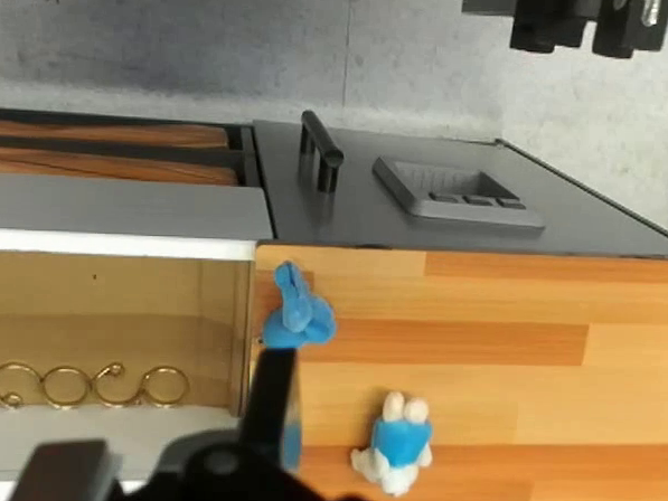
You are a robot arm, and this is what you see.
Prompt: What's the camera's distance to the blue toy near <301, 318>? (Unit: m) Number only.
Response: 0.510

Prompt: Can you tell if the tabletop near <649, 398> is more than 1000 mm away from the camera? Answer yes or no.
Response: No

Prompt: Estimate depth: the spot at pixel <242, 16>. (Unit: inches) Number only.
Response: 39.7

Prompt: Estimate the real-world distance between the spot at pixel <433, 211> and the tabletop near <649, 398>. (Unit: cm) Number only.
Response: 20.9

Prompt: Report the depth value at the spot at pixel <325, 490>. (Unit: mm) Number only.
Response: 569

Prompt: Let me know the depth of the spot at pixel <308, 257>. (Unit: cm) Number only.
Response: 52.1

